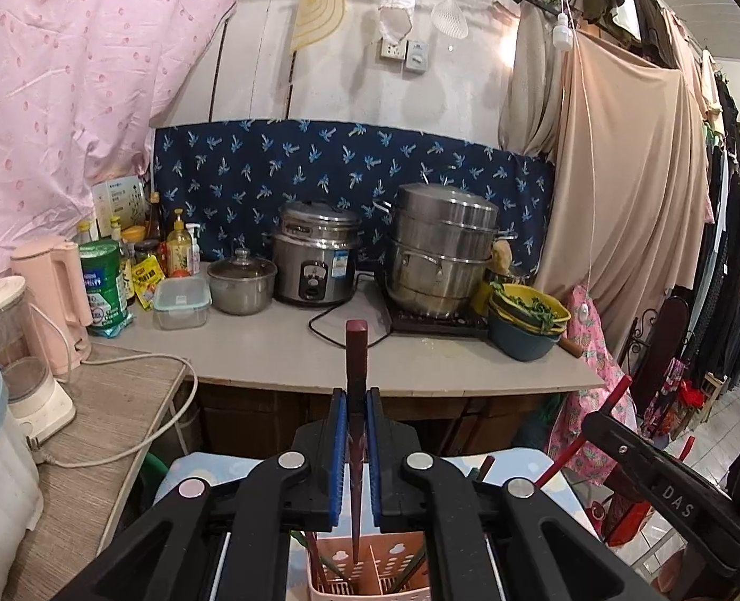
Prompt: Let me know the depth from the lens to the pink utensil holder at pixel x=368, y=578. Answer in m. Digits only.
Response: 0.247

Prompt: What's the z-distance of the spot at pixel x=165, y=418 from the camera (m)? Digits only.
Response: 0.536

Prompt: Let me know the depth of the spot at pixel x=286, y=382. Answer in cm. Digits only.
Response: 59.5

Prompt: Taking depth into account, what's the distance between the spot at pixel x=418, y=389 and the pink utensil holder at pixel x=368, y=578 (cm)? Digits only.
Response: 41.9

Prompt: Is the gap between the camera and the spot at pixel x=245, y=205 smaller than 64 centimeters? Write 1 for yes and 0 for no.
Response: 0

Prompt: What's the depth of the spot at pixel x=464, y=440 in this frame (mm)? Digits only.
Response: 942

